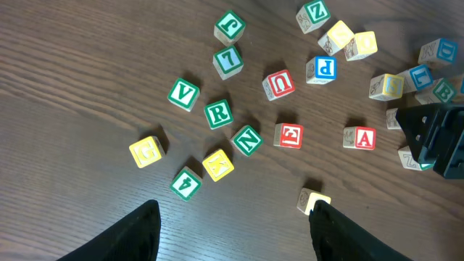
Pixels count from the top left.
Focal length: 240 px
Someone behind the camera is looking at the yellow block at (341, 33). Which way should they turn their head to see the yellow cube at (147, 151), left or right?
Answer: Left
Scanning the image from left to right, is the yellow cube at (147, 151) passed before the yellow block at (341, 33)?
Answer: Yes
